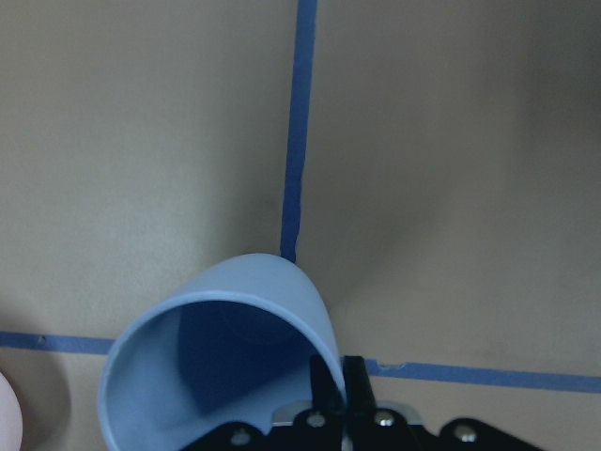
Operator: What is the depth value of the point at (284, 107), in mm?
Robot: 244 millimetres
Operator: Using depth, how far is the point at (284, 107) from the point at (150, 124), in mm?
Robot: 76 millimetres
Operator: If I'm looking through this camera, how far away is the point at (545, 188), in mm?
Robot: 246 millimetres
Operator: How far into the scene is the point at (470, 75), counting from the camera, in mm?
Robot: 240 millimetres
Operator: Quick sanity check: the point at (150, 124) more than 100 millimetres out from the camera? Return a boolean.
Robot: true
